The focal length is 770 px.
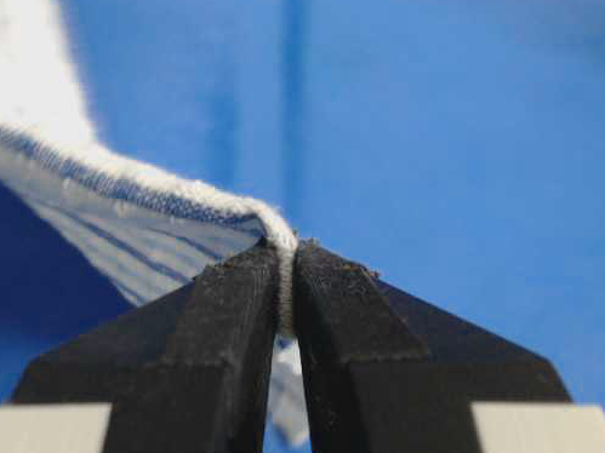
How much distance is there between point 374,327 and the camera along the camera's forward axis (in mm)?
95

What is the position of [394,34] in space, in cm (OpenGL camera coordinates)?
(4.2, 8.7, -35.3)

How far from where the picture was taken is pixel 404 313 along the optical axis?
0.332 ft

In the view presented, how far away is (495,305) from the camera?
12.71 inches

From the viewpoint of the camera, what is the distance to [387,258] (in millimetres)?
317

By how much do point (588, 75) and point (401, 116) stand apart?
4.01 inches

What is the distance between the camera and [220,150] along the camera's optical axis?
0.31 meters

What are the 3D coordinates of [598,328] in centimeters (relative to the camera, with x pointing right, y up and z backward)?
(12.5, -4.3, -33.2)

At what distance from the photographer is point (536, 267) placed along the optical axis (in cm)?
33.4

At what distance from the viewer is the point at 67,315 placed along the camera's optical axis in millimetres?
277

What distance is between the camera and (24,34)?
301 millimetres

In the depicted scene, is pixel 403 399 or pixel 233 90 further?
pixel 233 90

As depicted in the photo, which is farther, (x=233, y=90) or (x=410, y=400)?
(x=233, y=90)

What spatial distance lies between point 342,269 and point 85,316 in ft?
0.57

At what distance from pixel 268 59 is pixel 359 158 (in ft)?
0.19

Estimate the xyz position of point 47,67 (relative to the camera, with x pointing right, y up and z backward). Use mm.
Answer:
(-100, 63, -299)

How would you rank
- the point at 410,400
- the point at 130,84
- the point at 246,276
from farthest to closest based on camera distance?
1. the point at 130,84
2. the point at 246,276
3. the point at 410,400

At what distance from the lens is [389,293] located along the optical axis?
112 mm

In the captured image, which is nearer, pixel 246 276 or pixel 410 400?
pixel 410 400

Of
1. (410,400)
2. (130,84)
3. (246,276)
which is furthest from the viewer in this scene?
(130,84)

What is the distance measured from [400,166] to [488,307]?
69 millimetres

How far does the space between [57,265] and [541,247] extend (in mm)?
201

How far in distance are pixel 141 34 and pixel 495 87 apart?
161 mm
